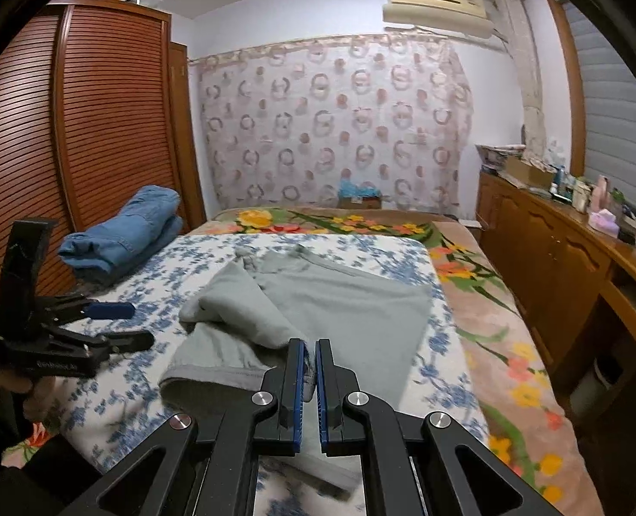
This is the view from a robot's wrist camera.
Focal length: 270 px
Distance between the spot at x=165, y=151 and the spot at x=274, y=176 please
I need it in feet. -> Estimated: 3.9 ft.
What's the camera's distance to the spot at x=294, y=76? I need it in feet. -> 6.3 ft.
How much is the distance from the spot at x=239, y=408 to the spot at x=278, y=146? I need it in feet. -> Approximately 7.9 ft.
